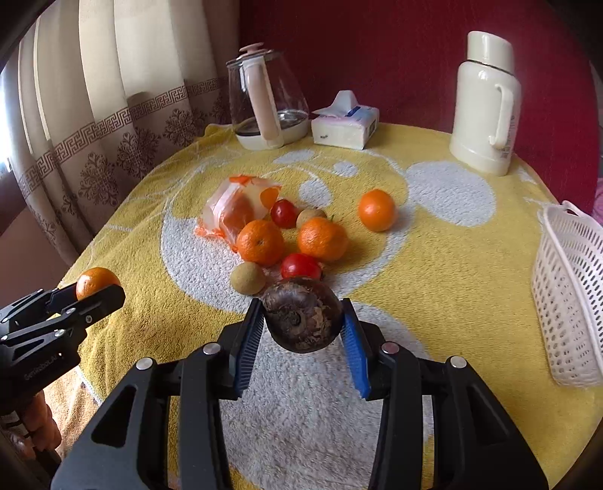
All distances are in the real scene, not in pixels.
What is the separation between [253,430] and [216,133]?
51.7 centimetres

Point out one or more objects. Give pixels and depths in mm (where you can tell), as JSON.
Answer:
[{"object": "plastic bag", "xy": [236, 211], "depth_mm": 208}, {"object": "yellow towel", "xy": [433, 264], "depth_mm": 175}, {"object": "white basket", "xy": [569, 298]}, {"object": "dark brown fruit", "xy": [302, 317], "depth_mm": 104}]

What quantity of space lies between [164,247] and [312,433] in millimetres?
240

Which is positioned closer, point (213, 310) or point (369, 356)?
point (369, 356)

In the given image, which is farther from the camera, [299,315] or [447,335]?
[447,335]

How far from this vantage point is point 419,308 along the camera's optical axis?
15.0 centimetres

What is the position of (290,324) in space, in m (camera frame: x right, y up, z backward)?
(-0.004, -0.036, -0.104)

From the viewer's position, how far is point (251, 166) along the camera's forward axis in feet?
1.11

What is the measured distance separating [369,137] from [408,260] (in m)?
0.28

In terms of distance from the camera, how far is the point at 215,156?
0.41 meters

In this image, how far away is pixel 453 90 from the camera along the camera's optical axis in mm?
541

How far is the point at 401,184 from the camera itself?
0.26m

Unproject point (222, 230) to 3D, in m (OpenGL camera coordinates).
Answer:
(-0.070, 0.015, -0.207)

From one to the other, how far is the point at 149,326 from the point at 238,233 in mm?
120

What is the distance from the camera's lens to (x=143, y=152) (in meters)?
0.51

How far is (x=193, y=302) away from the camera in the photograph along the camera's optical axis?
18.2cm

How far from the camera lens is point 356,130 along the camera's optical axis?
1.072ft
